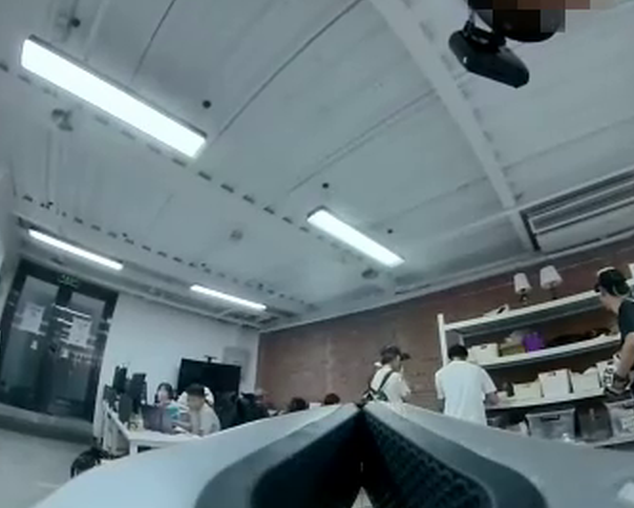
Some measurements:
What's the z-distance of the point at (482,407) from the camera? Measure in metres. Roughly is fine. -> 2.04m
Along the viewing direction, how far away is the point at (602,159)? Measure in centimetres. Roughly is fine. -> 182cm
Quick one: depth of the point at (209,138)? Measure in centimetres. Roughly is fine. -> 220cm
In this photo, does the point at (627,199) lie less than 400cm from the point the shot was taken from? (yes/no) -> yes
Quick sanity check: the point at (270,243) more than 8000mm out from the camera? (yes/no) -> no
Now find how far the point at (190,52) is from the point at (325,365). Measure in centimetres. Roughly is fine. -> 474cm
